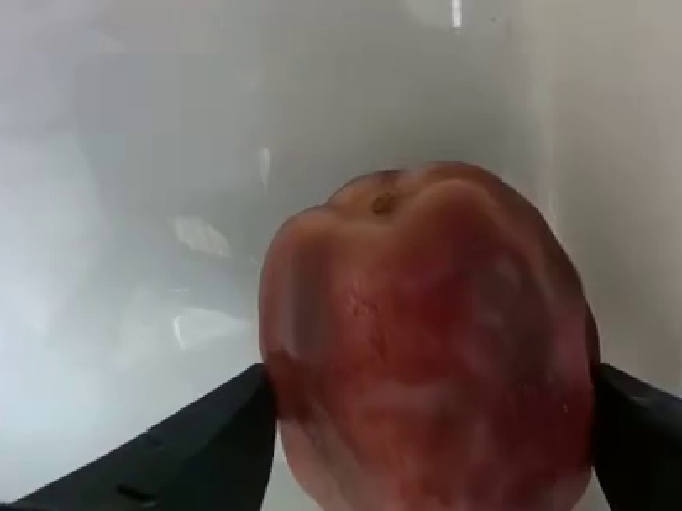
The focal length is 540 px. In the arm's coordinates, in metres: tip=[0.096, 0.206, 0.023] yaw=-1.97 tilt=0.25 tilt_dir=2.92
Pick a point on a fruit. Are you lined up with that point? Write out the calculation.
Fruit: pixel (429, 379)
Spot straight below the gripper: (444, 395)
Gap right in the picture: about -0.006 m
Gap up in the picture: about 0.022 m
Picture right, in the arm's axes = (cos(yaw), sin(yaw)) = (cos(-1.97), sin(-1.97)) = (-0.389, -0.921)
Picture up, in the arm's axes = (-sin(yaw), cos(yaw)) = (0.921, -0.389)
Move = gap right * picture right + gap up * picture up = -0.006 * (-0.389, -0.921) + 0.022 * (0.921, -0.389) = (0.023, -0.003) m
Goal = tip + move = (0.096, 0.206) + (0.023, -0.003) = (0.119, 0.203) m
Length of the move = sqrt(0.023^2 + (-0.003)^2) = 0.023 m
Lined up (within 0.02 m)? 0.023 >= 0.02, so no
